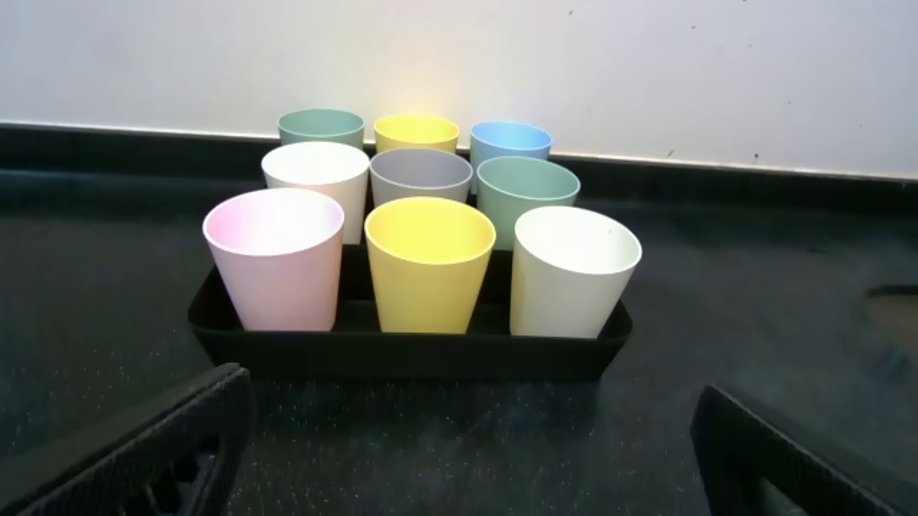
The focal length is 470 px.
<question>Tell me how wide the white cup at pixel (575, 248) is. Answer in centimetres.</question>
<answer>approx. 6.4 cm</answer>
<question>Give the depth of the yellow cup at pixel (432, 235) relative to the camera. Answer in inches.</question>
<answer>approx. 11.8 in</answer>
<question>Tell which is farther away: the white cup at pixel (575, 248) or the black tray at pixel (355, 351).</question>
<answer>the white cup</answer>
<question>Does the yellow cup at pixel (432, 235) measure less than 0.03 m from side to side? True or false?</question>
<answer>false</answer>
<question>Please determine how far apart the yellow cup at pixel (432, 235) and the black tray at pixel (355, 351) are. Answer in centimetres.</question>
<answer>approx. 8.8 cm</answer>
